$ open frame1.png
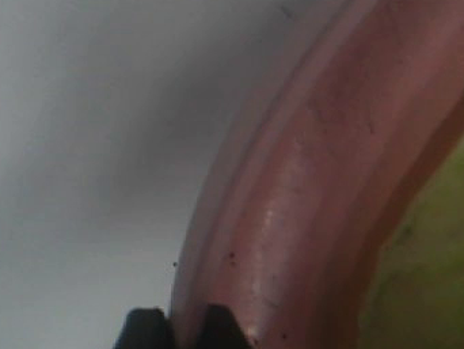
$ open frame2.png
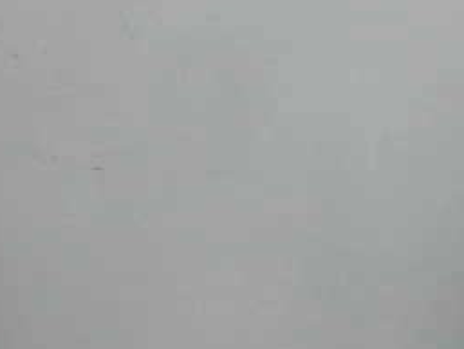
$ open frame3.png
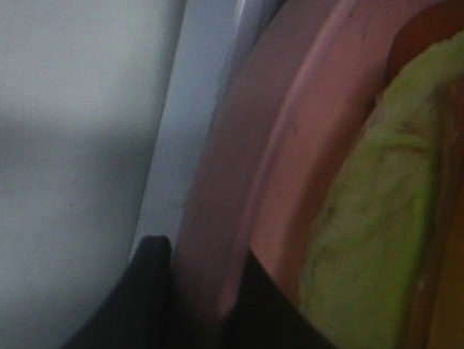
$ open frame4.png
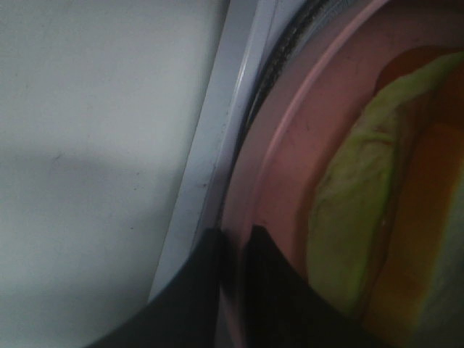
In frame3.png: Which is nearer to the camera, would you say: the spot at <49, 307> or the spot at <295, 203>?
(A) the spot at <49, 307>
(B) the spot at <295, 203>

(B) the spot at <295, 203>

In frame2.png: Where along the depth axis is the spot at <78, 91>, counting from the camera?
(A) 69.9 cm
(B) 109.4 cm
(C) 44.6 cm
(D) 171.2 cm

(C) 44.6 cm

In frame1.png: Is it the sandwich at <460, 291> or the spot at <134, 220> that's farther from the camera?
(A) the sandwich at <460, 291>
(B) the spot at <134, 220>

(B) the spot at <134, 220>

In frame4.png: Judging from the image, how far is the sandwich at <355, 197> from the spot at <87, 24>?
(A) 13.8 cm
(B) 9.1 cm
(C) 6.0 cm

(A) 13.8 cm

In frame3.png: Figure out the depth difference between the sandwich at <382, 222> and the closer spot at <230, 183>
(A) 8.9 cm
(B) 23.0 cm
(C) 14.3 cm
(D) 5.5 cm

(D) 5.5 cm

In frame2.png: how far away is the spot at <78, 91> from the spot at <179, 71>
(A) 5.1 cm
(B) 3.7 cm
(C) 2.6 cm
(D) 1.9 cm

(A) 5.1 cm

